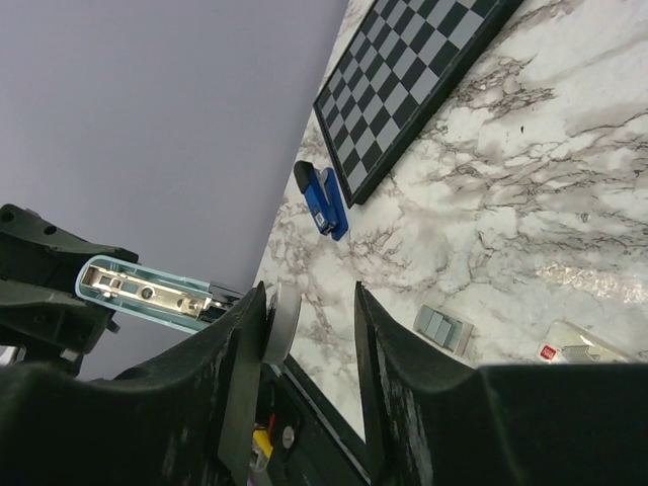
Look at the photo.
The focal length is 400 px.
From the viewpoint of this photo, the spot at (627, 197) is 0.27 m away.
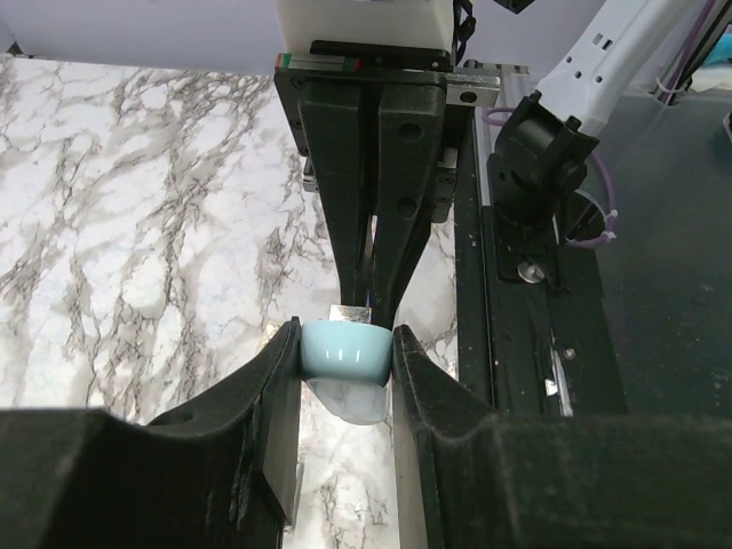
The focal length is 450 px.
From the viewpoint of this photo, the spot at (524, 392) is 0.42 m away.
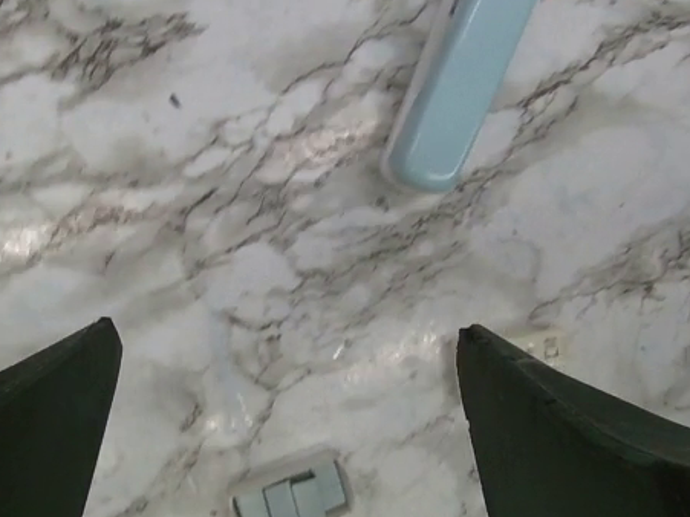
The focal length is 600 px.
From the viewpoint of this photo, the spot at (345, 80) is 0.29 m away.
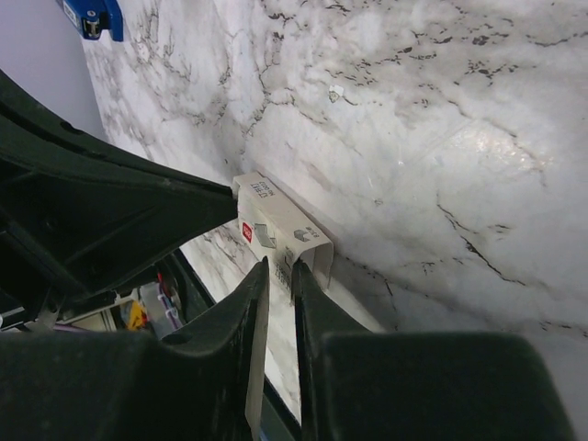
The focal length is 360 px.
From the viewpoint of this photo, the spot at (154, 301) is 0.64 m away.
